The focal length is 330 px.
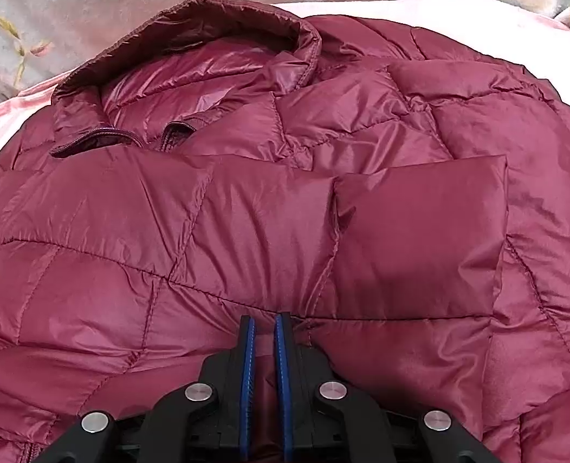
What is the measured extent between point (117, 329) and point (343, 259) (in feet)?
0.27

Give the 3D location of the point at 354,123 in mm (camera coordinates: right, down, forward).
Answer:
(31, -48, 142)

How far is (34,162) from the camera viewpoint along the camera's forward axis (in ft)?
0.73

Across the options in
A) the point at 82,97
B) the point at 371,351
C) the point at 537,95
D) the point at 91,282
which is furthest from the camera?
the point at 82,97

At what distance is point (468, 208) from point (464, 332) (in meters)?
0.04

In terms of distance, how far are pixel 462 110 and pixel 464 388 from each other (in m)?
0.12

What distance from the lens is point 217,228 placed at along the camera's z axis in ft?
0.39

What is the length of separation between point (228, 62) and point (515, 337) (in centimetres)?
23.4

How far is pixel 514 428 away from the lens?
7.3 cm

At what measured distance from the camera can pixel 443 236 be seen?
0.09 meters

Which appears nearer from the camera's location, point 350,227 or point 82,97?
point 350,227

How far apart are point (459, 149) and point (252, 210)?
87mm

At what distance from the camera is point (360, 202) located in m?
0.11

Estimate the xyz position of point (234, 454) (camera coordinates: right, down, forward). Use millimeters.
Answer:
(-10, 48, 60)

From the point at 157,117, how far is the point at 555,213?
0.755ft

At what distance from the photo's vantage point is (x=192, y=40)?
0.24m

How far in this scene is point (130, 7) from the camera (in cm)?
30.3

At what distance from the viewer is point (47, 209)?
0.441ft

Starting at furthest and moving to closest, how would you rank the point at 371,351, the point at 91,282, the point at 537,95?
the point at 537,95 → the point at 91,282 → the point at 371,351

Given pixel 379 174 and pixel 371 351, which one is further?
pixel 379 174

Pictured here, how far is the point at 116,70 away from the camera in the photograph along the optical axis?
0.25 meters

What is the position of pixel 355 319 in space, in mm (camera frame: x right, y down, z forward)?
(22, 27, 101)

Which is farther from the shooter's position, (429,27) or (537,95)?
(429,27)
